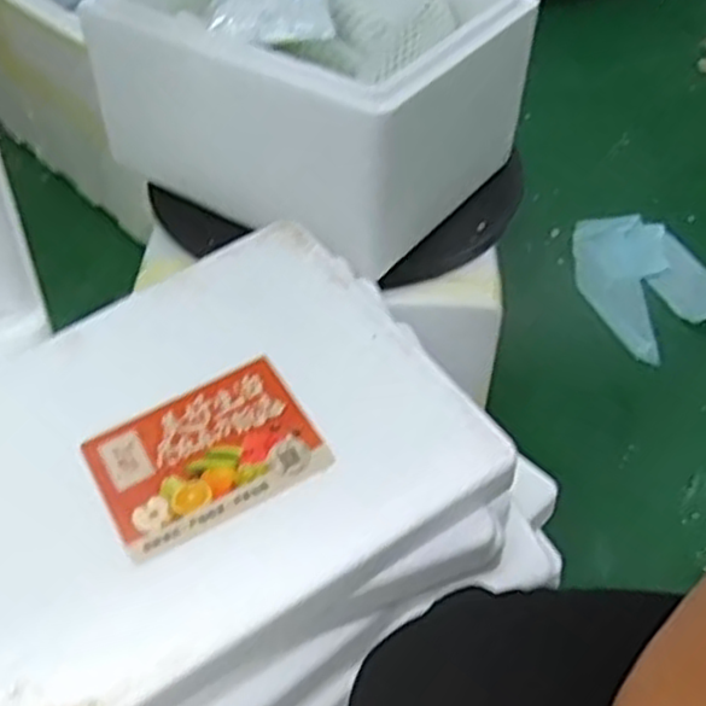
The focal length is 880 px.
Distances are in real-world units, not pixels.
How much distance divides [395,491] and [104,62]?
20.80 inches

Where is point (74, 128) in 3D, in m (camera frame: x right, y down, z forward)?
(-0.408, -0.328, 1.265)

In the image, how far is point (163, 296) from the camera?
1.985 ft

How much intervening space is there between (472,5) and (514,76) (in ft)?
0.25

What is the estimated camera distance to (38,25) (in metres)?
1.15

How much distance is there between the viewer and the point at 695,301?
1175 mm

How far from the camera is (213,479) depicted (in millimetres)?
507

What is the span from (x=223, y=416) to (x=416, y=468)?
122mm

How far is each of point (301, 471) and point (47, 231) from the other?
0.92 meters

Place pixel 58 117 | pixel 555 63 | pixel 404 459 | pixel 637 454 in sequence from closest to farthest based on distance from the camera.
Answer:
pixel 404 459, pixel 637 454, pixel 58 117, pixel 555 63

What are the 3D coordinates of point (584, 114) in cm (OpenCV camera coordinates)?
(37.6, -38.9, 147.6)

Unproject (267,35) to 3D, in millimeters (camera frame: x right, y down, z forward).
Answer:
(-78, -284, 790)

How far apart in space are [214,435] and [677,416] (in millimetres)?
702

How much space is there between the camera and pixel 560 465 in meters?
0.98

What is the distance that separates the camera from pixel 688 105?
1.60 metres

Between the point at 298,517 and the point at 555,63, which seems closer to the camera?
the point at 298,517

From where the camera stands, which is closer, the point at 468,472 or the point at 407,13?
the point at 468,472

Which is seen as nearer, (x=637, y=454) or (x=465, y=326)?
(x=465, y=326)

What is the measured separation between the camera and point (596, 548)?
3.008 ft

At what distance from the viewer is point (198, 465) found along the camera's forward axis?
1.686 feet

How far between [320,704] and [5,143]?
1.15 meters

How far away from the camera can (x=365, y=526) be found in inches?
19.84

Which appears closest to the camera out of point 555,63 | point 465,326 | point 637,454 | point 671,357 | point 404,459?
point 404,459
